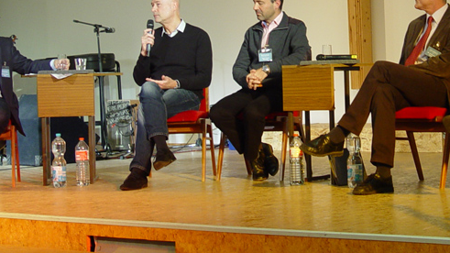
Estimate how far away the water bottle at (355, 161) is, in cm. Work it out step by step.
Edge pixels: (352, 134), (353, 188)
Physical size ~ 27.7 cm
Apparent size = sqrt((353 - 352)**2 + (188 - 134)**2) = 54 px
Focal length ~ 790 px
Depth = focal length * physical size / apparent size = 790 * 27.7 / 54 = 405.2 cm
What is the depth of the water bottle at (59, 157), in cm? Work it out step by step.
Edge pixels: (58, 133), (58, 187)
Physical size ~ 32.0 cm
Apparent size = 187 - 133 = 54 px
Depth = focal length * physical size / apparent size = 790 * 32.0 / 54 = 468.1 cm
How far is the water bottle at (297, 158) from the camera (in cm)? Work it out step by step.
Edge pixels: (295, 132), (296, 184)
Physical size ~ 28.3 cm
Apparent size = sqrt((296 - 295)**2 + (184 - 132)**2) = 52 px
Depth = focal length * physical size / apparent size = 790 * 28.3 / 52 = 429.9 cm
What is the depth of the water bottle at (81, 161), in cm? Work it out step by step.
Edge pixels: (81, 137), (83, 186)
Physical size ~ 29.0 cm
Apparent size = sqrt((83 - 81)**2 + (186 - 137)**2) = 49 px
Depth = focal length * physical size / apparent size = 790 * 29.0 / 49 = 467.6 cm
